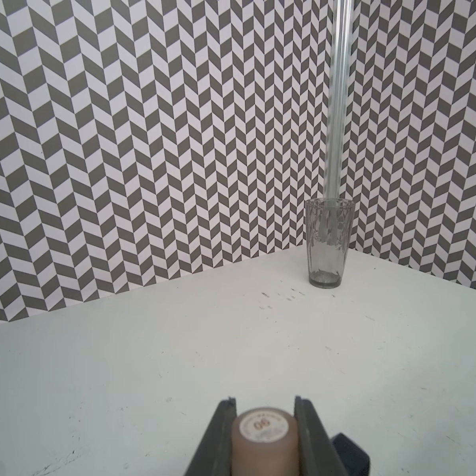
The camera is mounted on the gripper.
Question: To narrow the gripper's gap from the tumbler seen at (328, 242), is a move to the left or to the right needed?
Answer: right

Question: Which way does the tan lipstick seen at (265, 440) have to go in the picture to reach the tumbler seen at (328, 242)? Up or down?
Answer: up

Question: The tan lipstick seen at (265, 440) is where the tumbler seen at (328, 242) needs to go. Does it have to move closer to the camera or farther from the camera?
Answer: closer

